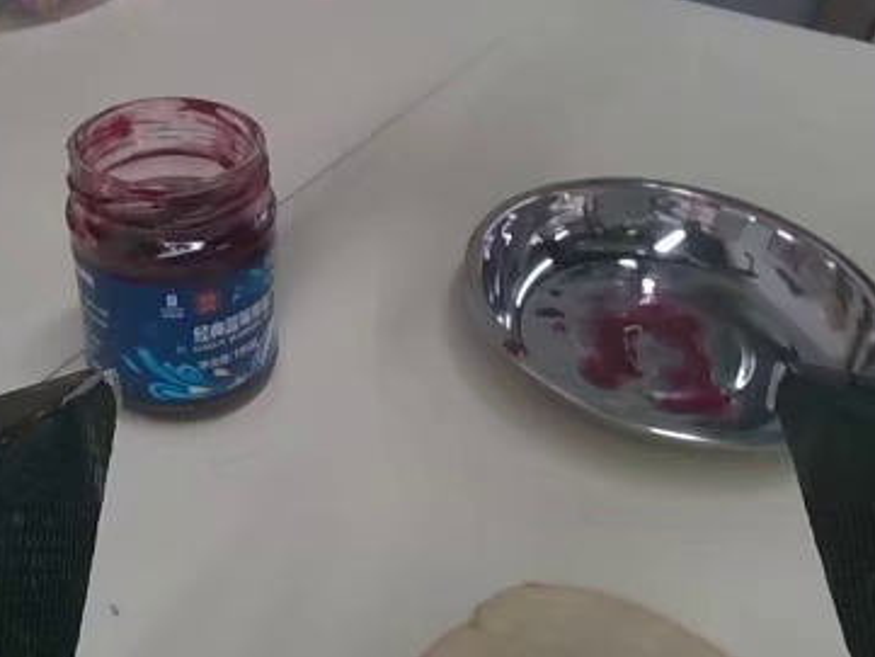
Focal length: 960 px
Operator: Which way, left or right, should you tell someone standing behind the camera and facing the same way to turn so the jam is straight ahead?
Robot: Left
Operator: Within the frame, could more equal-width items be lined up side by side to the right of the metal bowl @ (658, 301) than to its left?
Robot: No
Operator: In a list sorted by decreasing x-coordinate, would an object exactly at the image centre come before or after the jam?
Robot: Before
